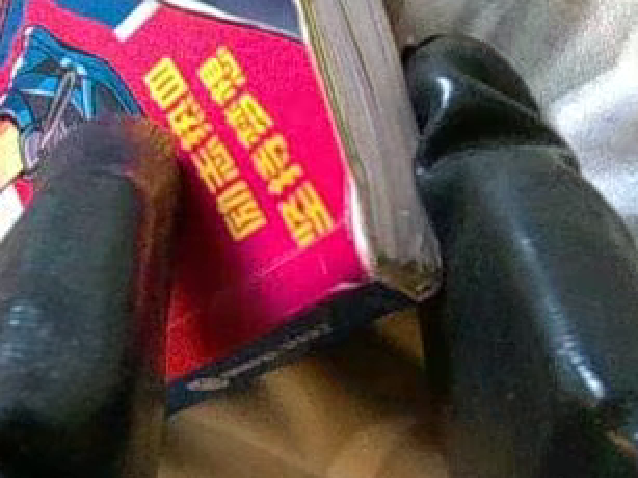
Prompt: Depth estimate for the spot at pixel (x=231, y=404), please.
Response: 10.9 cm.

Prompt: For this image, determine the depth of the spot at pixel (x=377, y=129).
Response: 8.8 cm.

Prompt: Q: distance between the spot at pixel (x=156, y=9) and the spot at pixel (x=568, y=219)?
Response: 5.9 cm.

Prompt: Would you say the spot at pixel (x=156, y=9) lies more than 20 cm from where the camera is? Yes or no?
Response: No.

